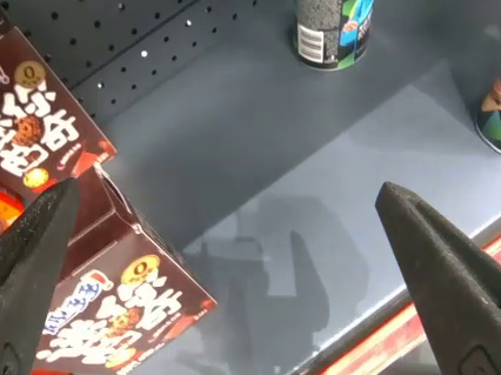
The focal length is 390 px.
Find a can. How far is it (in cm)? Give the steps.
Position in the image: (334, 20)
Edge pixels: (296, 34), (368, 34)
Span in pixels = 368 - 296 = 72 px
Actual span ≈ 6.0 cm
Depth = focal length × actual span / span in pixels = 390 × 6.0 / 72 = 32.5 cm
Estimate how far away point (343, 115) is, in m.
0.331
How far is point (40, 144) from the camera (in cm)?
31.9
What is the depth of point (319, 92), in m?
0.347
